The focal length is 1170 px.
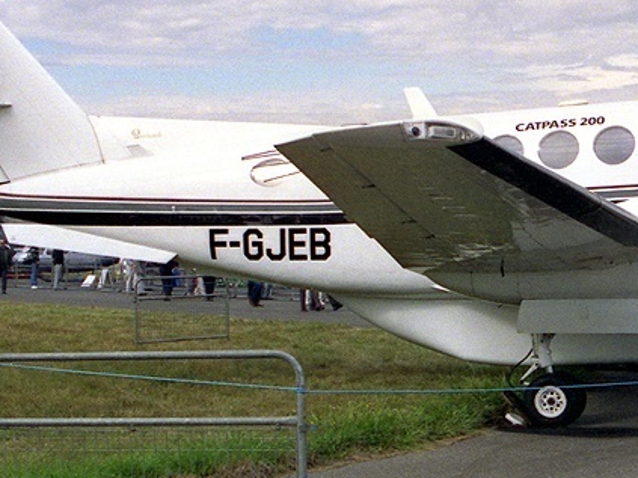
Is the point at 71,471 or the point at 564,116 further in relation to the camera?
the point at 564,116

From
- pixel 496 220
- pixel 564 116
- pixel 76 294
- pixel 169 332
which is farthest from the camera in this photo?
pixel 76 294

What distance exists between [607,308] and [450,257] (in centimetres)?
154

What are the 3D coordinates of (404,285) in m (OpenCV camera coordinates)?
(0.92, 0.49, 12.45)

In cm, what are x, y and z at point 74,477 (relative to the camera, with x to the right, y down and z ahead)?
(-160, 157, 803)

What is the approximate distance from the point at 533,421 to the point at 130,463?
376 cm

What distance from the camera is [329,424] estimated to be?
10065mm

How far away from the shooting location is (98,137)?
555 inches

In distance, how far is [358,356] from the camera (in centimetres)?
1610

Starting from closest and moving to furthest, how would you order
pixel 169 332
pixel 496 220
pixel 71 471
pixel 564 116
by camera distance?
pixel 71 471
pixel 496 220
pixel 564 116
pixel 169 332

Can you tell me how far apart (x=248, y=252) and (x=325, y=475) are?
489 centimetres

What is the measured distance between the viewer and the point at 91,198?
1361 centimetres

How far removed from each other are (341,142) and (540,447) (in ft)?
9.81

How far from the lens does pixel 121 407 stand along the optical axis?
39.6ft

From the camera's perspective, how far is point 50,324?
72.2ft

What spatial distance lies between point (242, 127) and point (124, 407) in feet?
12.2

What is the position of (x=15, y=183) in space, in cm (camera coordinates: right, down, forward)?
(-353, -67, 1402)

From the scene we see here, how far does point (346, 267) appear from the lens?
41.5 ft

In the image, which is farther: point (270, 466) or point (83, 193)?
point (83, 193)

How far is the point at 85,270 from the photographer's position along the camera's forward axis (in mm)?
48578

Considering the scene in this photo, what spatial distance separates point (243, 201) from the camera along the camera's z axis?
13015 mm

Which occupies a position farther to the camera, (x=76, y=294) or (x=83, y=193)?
(x=76, y=294)

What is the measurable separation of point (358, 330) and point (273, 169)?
25.7 ft
